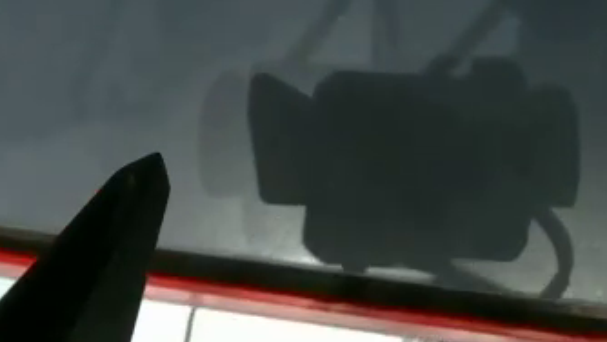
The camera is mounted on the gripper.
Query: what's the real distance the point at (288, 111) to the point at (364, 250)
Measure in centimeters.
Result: 4.7 centimeters.
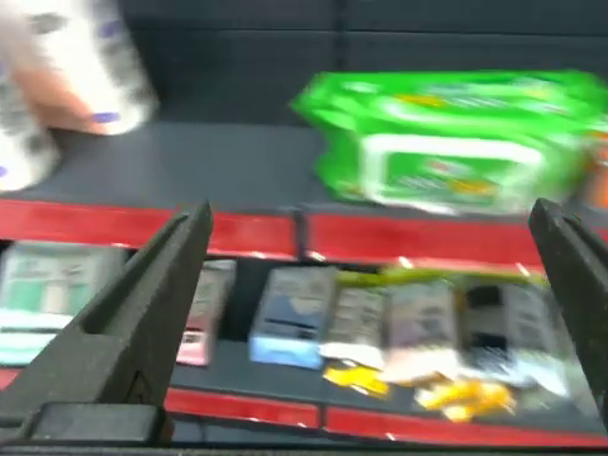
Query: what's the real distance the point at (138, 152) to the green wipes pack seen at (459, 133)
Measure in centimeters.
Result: 32.9 centimeters.
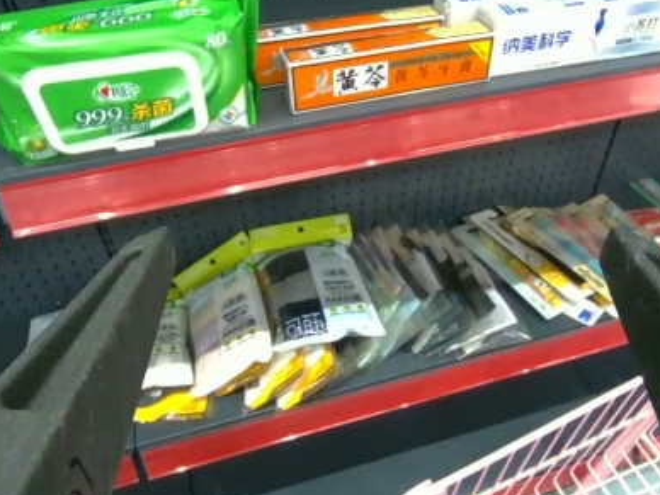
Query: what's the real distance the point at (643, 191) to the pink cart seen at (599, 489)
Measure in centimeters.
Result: 56.6 centimeters.
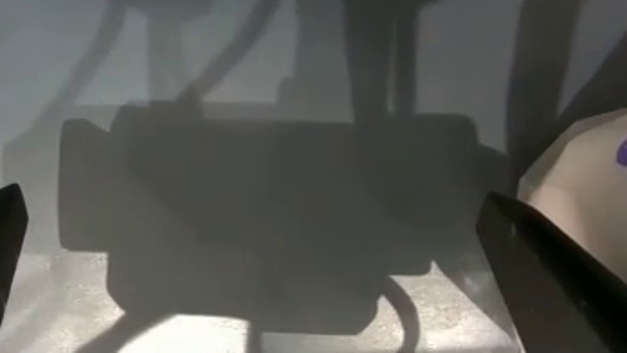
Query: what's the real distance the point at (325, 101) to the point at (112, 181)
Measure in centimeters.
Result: 5.7 centimeters.
